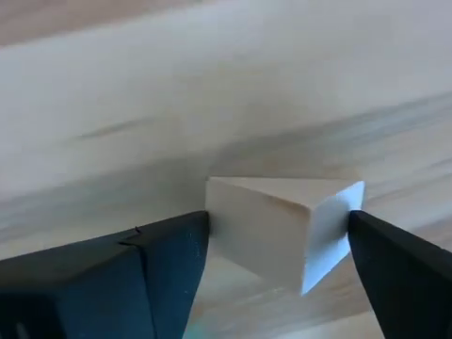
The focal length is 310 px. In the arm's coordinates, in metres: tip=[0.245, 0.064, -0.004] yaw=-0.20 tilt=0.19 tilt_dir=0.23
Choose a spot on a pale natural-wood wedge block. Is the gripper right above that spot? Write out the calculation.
Pale natural-wood wedge block: pixel (282, 229)
Where the gripper would land: (278, 225)
Error right in the image ≈ -0.002 m
Error up in the image ≈ 0.006 m
Image right, in the arm's axes = (cos(yaw), sin(yaw)) = (cos(-0.20), sin(-0.20)) = (0.980, -0.199)
Image up, in the arm's axes = (-sin(yaw), cos(yaw)) = (0.199, 0.980)
Move = error right × image right + error up × image up = -0.002 × (0.980, -0.199) + 0.006 × (0.199, 0.980) = (-0.001, 0.006) m
New position = tip + move = (0.245, 0.064) + (-0.001, 0.006) = (0.244, 0.070) m
Distance to move = √((-0.001)² + 0.006²) = 0.006 m
Lined up (within 0.02 m)? 0.006 < 0.02, so yes
